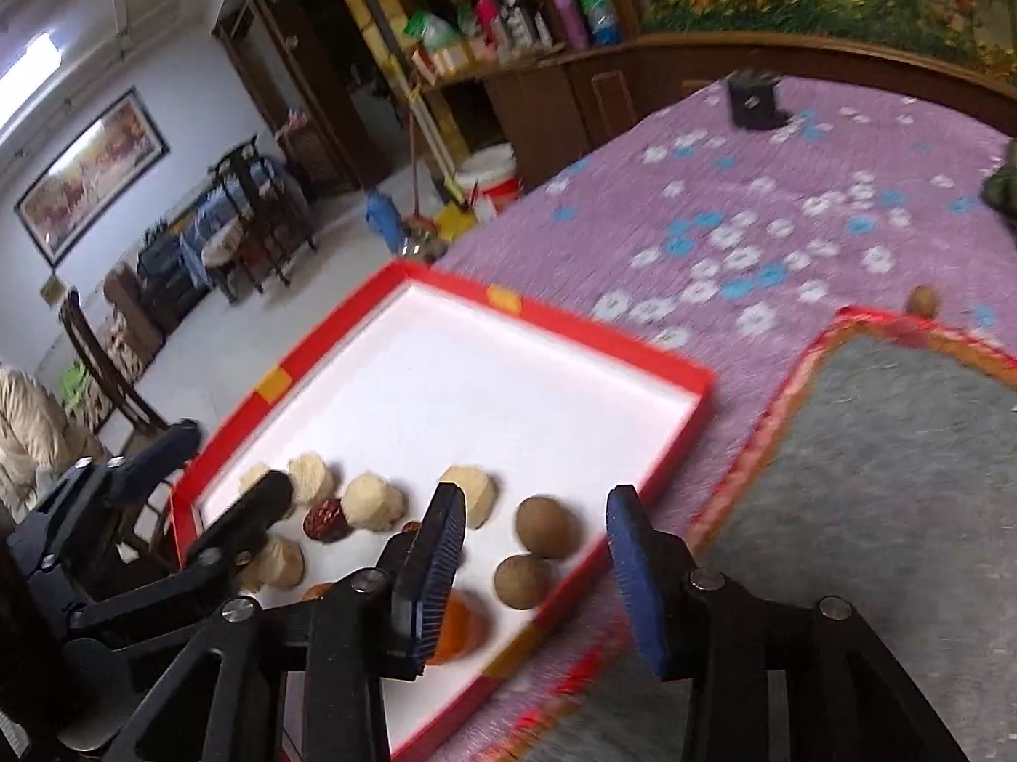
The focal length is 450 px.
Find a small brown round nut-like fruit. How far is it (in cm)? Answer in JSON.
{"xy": [547, 528], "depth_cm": 16.5}
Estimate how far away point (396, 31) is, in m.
1.521
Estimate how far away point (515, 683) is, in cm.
14.5
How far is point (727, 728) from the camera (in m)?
0.044
